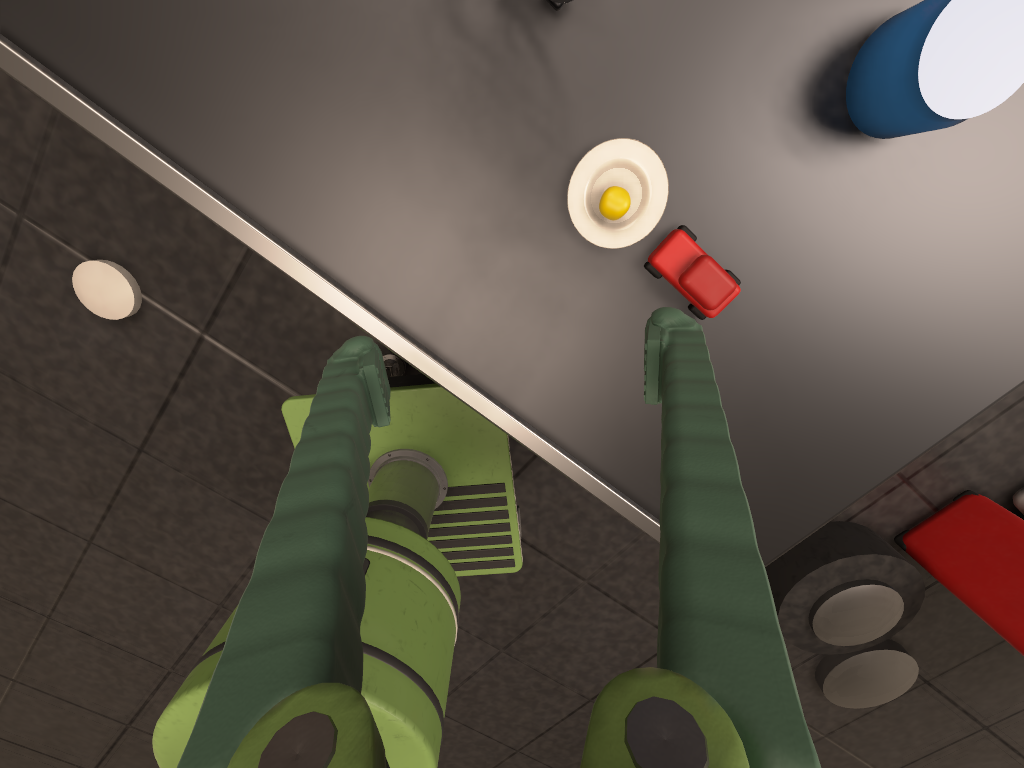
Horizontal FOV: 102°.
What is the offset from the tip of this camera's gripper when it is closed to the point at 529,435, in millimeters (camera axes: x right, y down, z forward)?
(25, 91, 383)

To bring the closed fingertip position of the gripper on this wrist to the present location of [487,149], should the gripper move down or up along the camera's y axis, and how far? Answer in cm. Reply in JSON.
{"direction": "up", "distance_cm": 25.9}

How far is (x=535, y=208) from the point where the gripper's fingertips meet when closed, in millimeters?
346

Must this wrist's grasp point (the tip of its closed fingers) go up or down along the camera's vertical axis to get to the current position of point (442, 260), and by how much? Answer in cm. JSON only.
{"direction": "up", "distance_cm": 14.4}

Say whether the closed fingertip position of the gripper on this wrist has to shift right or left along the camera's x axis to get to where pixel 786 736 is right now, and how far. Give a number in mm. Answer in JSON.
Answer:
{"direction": "right", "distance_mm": 33}

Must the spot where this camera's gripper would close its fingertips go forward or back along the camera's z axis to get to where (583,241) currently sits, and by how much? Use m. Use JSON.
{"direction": "forward", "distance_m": 0.295}

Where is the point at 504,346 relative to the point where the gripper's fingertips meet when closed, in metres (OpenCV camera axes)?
(-0.011, -0.037, 0.350)

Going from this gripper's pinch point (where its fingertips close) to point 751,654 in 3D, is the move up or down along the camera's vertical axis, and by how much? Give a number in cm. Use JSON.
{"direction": "down", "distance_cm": 5.5}

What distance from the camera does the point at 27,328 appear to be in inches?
56.59

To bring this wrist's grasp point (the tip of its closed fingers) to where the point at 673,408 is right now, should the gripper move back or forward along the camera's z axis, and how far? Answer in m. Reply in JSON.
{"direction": "back", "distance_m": 0.100}

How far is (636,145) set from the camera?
47.7 cm

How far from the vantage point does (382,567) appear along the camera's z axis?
1.991ft

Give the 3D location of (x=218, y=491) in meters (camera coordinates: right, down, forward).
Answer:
(-1.191, 0.436, 1.696)

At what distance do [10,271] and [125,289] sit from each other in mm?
396

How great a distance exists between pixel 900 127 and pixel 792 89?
11.5 centimetres

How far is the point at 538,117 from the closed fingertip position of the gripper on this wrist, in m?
0.379

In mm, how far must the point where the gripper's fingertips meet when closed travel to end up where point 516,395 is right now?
380

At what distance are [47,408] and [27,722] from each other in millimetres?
2149

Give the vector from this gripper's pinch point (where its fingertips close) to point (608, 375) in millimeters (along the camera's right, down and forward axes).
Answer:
(137, 3, 365)

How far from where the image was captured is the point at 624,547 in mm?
1795
